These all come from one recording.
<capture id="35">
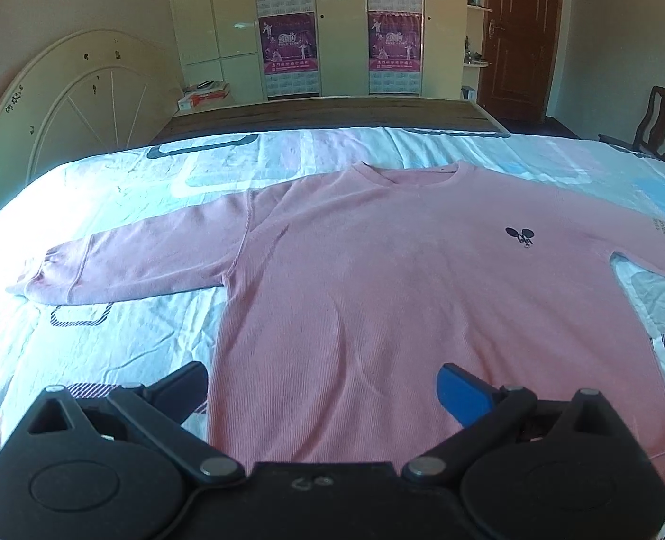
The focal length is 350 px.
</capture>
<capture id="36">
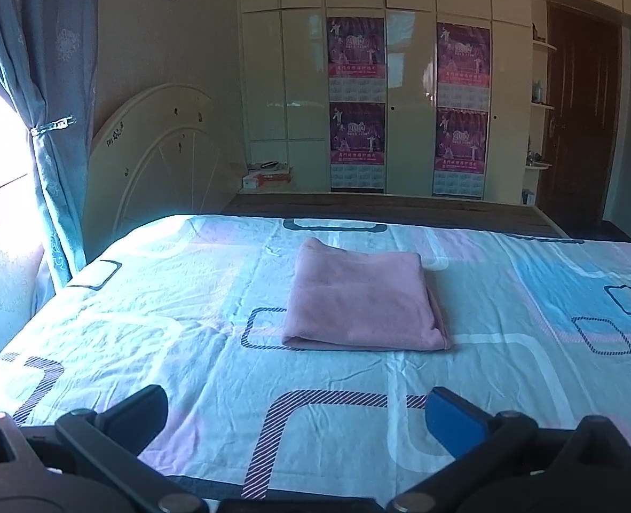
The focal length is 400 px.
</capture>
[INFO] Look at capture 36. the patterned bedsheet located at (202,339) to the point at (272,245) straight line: 0.35 m
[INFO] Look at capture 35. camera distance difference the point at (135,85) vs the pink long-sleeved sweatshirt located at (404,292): 1.11 m
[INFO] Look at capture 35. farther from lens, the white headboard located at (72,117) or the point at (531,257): The white headboard located at (72,117)
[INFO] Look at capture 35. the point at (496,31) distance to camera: 2.41 m
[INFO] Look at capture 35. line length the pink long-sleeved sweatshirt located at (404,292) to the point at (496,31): 3.31 m
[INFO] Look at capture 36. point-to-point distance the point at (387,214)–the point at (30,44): 1.85 m
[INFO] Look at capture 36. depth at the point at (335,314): 0.58 m
